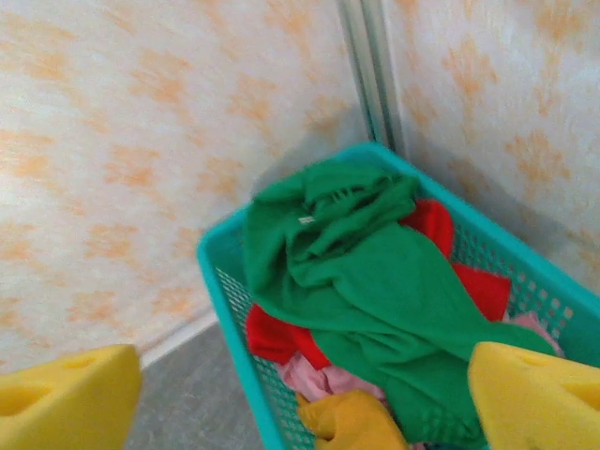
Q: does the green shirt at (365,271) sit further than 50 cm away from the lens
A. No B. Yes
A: A. No
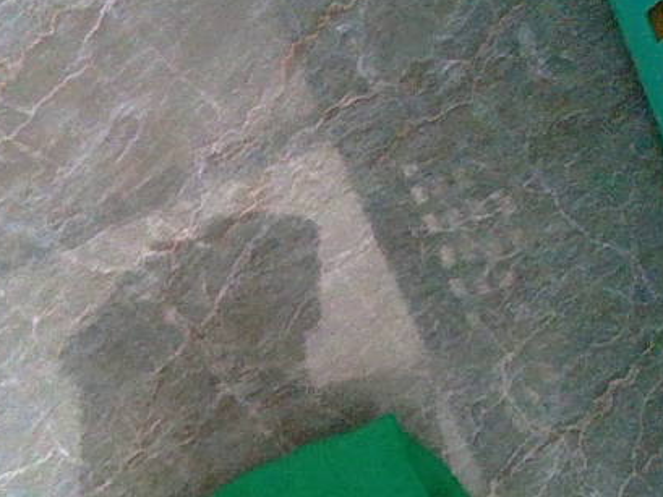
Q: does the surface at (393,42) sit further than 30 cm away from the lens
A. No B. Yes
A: A. No
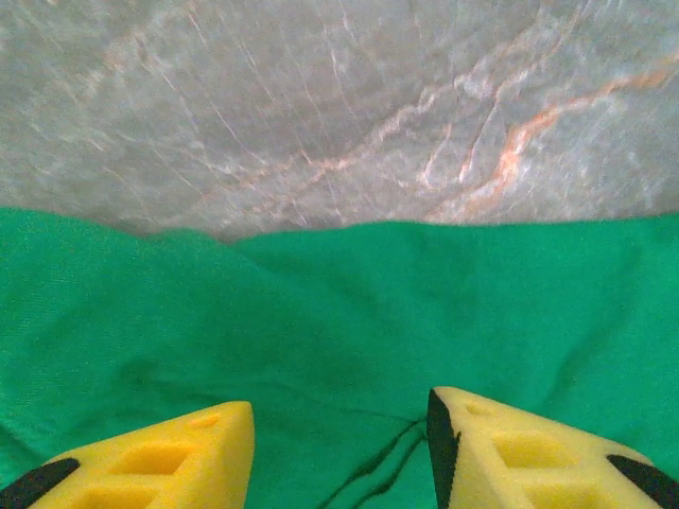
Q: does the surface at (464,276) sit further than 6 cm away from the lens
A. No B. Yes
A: B. Yes
